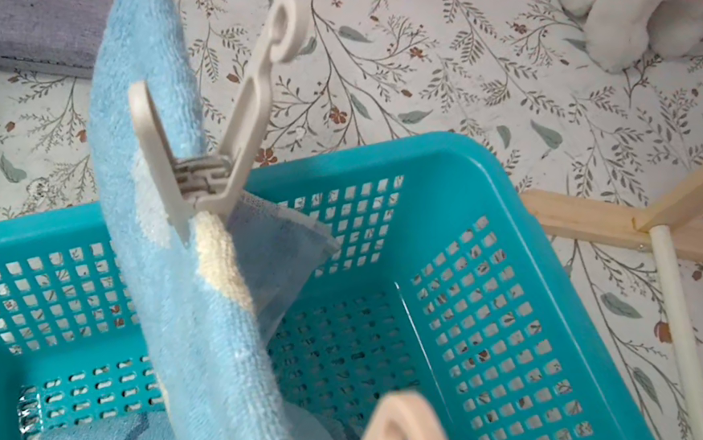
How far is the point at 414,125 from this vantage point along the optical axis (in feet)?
1.60

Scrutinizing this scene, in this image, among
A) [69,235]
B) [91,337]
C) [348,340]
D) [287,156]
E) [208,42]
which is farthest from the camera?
[208,42]

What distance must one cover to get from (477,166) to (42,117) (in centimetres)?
32.4

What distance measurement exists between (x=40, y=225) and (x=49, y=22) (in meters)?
0.22

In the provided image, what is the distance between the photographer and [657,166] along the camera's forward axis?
52.8 centimetres

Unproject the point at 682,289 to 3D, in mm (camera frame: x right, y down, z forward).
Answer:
(236, 52, 444)

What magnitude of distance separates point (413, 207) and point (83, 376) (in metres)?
0.23

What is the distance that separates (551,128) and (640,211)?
97 millimetres

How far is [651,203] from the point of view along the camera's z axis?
1.659ft

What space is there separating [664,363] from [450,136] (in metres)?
0.24

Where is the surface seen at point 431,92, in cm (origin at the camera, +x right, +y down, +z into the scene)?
(6.4, -10.1, 51.0)

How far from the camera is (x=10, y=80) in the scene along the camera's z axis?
0.41 m

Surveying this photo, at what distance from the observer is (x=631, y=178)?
514 millimetres

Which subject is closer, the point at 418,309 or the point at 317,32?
the point at 418,309

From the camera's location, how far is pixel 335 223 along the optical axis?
1.120 feet

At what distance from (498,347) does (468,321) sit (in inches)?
1.02

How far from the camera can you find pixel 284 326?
0.37 metres

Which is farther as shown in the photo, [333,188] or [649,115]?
[649,115]

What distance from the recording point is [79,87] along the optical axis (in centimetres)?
42.1

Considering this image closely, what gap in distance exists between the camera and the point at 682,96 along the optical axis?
57.9 centimetres

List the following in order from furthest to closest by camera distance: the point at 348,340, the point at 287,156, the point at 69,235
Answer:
the point at 287,156
the point at 348,340
the point at 69,235

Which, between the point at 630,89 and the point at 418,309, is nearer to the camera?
the point at 418,309

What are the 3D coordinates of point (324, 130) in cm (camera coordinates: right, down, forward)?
(-2.7, -6.7, 46.2)
